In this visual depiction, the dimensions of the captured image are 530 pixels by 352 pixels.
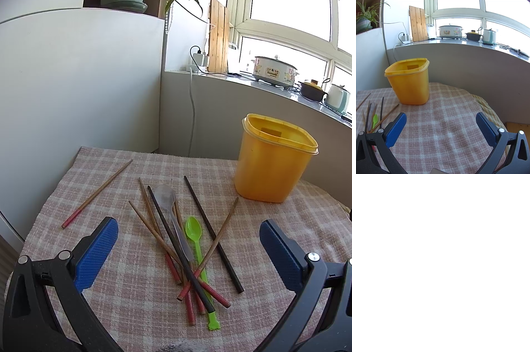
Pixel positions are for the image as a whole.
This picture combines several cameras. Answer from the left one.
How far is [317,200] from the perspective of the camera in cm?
30.2

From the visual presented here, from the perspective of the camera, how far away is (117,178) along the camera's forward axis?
13.34 inches

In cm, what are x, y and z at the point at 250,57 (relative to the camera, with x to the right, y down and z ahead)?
(50.9, -82.4, 89.7)

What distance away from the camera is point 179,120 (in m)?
0.581

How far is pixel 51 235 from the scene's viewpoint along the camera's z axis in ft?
0.700

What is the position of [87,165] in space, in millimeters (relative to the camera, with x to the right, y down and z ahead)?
(-207, -23, 363)

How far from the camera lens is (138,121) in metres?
0.545

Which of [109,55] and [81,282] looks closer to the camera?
[81,282]

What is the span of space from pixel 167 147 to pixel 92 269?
24.54 inches

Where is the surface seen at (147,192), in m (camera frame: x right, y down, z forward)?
(-0.053, 0.031, 0.315)

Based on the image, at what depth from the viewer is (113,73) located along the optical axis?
0.375 metres

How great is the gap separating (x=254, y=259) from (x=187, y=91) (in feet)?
1.650

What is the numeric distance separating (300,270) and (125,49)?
53.4cm

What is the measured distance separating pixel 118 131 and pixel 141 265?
408 mm

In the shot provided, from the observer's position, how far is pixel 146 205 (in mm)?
290

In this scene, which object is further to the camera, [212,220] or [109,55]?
[109,55]

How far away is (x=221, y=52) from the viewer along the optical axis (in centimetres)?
74.0

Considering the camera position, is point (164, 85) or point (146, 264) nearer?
point (146, 264)

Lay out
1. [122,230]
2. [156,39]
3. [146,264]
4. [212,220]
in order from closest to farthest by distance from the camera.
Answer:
[146,264] → [122,230] → [212,220] → [156,39]

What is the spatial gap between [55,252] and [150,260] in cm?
14.8

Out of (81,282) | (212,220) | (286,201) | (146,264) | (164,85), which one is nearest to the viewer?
(81,282)

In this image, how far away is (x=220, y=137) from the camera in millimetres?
522

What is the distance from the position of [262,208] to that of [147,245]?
0.218 m
